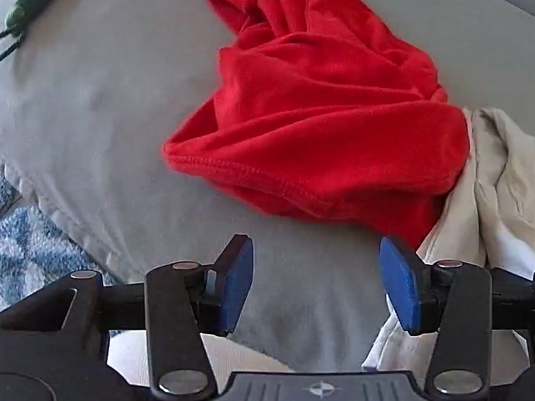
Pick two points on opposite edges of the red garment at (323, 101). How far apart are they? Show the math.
Physical size ~ 15.6 cm
Edges: (219, 52), (462, 166)
Size in pixels = sqrt((462 - 219)**2 + (166 - 52)**2) = 268 px
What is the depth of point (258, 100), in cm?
25.2
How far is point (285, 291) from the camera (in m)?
0.266
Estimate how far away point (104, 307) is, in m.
0.085
